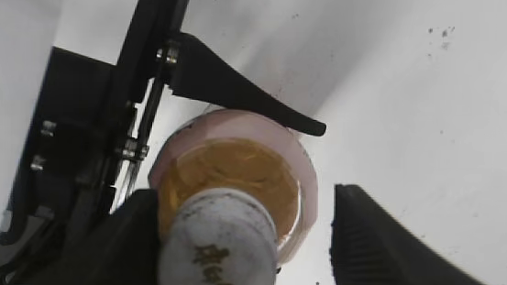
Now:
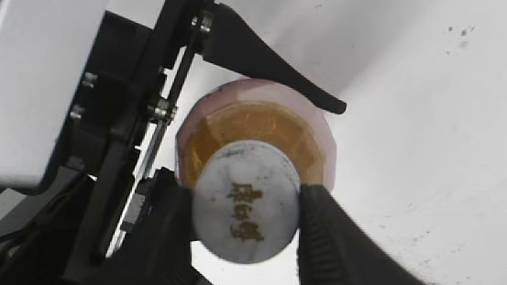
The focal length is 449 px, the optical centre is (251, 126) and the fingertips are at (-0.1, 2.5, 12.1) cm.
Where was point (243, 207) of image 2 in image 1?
[212, 269]
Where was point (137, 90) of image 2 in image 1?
[101, 134]
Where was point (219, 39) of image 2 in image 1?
[186, 71]
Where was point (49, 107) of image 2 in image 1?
out of view
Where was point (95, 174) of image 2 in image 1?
[66, 222]
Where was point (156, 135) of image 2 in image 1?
[130, 172]
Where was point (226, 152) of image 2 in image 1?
[185, 213]
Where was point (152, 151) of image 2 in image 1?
[128, 188]
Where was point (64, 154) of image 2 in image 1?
[31, 204]
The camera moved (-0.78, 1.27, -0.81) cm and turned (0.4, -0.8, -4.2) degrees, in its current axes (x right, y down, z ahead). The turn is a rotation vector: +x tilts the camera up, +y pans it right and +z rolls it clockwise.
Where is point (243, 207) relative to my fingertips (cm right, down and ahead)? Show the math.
Match in image 1: (212, 269)
Lens distortion: small
Without the rotation = (212, 269) rotated by (-0.4, 0.8, 4.2) degrees = (208, 269)
Parallax in y = 269 − 207 = 62 px
Pixels from centre = 269 − 126 = 143 px
Depth = (focal length × move down − pixels from centre × move ahead) ÷ parallax = (449 × 1.27 − 143 × (-0.81)) ÷ 62 = (570.23 − (-115.83)) ÷ 62 = 686.06 ÷ 62 = 11.1 cm
Right of the camera = (x − centre x) × depth ÷ focal length = (243 − 251) × 11.1 ÷ 449 = -0.2 cm
Down from the camera = (y − centre y) × depth ÷ focal length = (207 − 126) × 11.1 ÷ 449 = 2.0 cm
Offset = (right, down, depth) − fingertips = (-0.2, 2.0, 11.1) − (-0.1, 2.5, 12.1) = (-0.1, -0.5, -1.0) cm
Between the fingers? yes
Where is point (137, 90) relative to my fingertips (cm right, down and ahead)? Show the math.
Match in image 1: (101, 134)
Lens distortion: small
Without the rotation = (101, 134) rotated by (-0.4, 0.8, 4.2) degrees = (108, 126)
Parallax in y = 126 − 90 = 36 px
Pixels from centre = 126 − 126 = 0 px
Depth = (focal length × move down − pixels from centre × move ahead) ÷ parallax = (449 × 1.27 − 0 × (-0.81)) ÷ 36 = (570.23 − 0) ÷ 36 = 570.23 ÷ 36 = 15.8 cm
Right of the camera = (x − centre x) × depth ÷ focal length = (137 − 251) × 15.8 ÷ 449 = -4.0 cm
Down from the camera = (y − centre y) × depth ÷ focal length = (90 − 126) × 15.8 ÷ 449 = -1.3 cm
Offset = (right, down, depth) − fingertips = (-4.0, -1.3, 15.8) − (-0.1, 2.5, 12.1) = (-3.9, -3.8, 3.7) cm
Between the fingers? no
